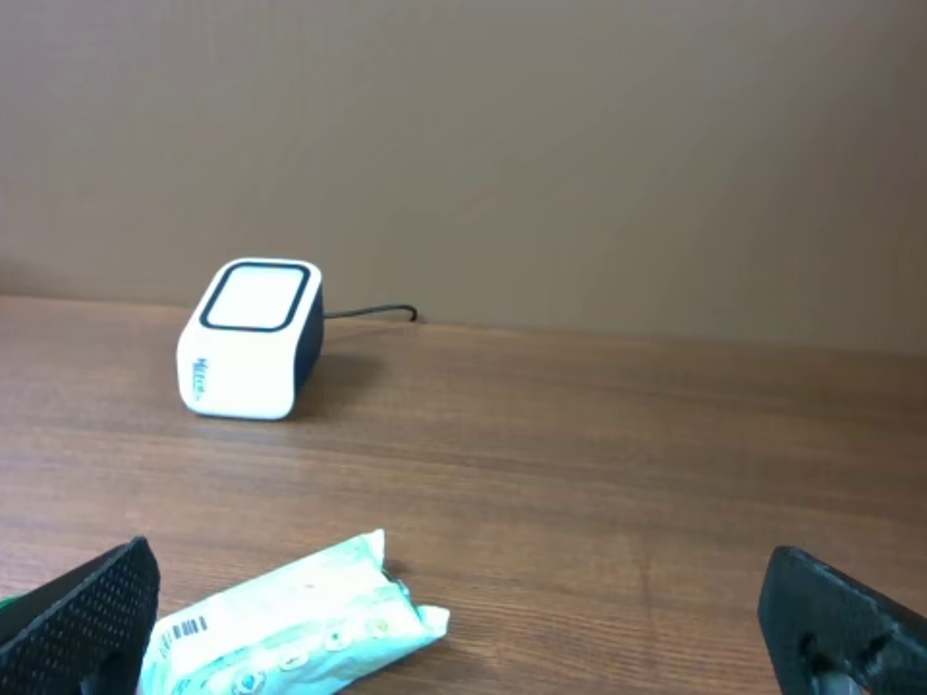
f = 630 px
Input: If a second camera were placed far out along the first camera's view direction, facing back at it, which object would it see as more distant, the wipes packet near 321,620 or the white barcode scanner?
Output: the wipes packet
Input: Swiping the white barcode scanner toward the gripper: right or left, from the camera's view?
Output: right
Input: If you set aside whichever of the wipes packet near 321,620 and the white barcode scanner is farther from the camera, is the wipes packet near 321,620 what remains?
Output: yes
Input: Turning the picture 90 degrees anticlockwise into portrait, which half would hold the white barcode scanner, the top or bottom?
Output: bottom
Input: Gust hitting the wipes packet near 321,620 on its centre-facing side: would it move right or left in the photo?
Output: left
